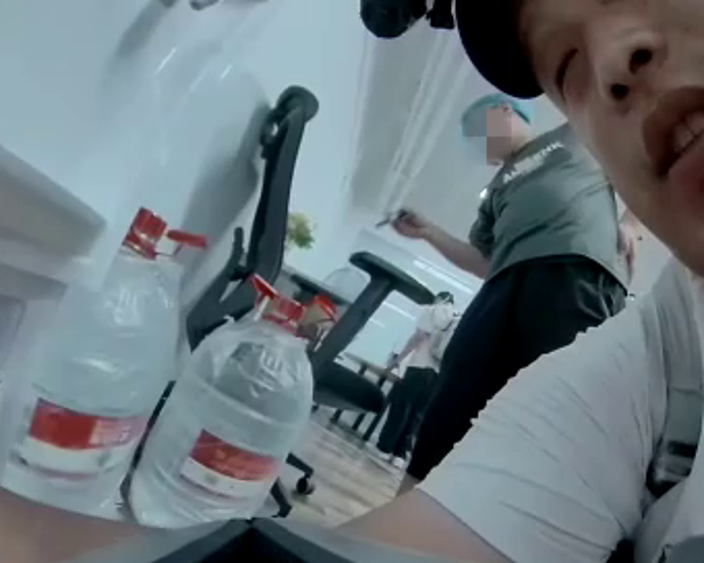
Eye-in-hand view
- Tell me the distance from the viewpoint to point (x=359, y=119).
- Depth: 100.4in.
- Which one is more distant from the lens: point (x=222, y=176) or point (x=421, y=158)?
- Looks like point (x=421, y=158).
- How far is point (x=135, y=141) from me, looking through this camera?
- Around 8.4in.
- what depth is point (x=36, y=189) at
- About 4.2in from the camera.
- Estimate the true distance between point (x=135, y=141) and point (x=421, y=158).
- About 134.1in.
